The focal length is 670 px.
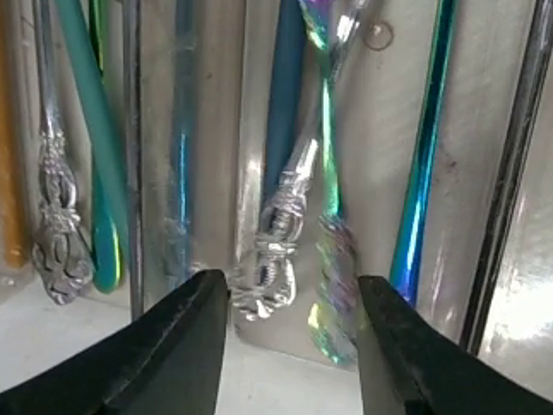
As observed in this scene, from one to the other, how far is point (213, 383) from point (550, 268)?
105mm

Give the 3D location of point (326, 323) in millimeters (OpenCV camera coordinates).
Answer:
(16, 38, 218)

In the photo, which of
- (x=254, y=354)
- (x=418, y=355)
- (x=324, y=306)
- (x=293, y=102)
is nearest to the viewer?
(x=418, y=355)

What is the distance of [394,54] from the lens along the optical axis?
17.9cm

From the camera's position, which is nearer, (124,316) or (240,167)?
(240,167)

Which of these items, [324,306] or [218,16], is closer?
[218,16]

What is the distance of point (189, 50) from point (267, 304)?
8.5 centimetres

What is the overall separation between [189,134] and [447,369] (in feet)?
0.451

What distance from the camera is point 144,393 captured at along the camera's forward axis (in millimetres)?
84

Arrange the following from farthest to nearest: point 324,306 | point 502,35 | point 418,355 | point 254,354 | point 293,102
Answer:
point 254,354
point 324,306
point 293,102
point 502,35
point 418,355

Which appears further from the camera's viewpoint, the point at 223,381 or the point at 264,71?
the point at 223,381

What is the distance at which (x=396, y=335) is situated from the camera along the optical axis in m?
0.102

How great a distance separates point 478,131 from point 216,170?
3.18 inches

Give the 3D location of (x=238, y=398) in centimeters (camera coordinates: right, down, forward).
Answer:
(-1.4, 7.1, 25.0)

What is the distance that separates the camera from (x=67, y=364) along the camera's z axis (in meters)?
0.094

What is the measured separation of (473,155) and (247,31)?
7.2 cm

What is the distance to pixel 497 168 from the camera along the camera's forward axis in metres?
0.180

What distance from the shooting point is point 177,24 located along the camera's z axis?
196 millimetres

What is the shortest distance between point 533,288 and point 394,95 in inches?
2.74

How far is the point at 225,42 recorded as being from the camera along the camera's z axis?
0.634ft

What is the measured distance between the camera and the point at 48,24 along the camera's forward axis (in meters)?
0.213

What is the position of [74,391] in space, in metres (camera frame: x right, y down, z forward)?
(-0.024, 0.022, 0.082)

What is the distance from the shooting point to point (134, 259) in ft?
0.767
